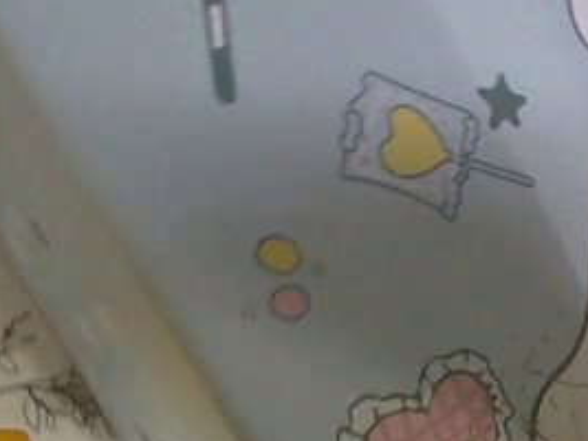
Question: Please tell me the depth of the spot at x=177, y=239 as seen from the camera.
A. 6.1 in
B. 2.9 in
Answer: B

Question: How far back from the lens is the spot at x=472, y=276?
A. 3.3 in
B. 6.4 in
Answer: A

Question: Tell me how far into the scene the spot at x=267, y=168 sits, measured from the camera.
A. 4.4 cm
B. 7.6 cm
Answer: B

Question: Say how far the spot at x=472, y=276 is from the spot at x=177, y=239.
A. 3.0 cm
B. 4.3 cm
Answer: A

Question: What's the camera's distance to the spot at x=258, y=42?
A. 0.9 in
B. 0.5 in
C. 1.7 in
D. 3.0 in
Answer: D

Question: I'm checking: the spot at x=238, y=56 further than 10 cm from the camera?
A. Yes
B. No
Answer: B

